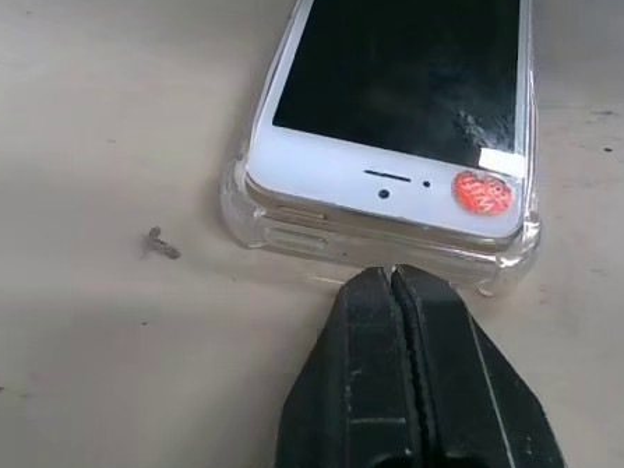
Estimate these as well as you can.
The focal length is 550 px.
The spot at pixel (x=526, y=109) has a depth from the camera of 0.116 m.
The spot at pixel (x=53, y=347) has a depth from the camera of 0.090 m.
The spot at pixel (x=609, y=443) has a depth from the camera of 0.086 m.
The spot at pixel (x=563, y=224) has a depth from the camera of 0.111 m.
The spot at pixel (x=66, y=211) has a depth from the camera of 0.102 m.
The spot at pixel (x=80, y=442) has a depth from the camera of 0.083 m.
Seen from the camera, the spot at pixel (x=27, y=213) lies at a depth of 0.101 m.
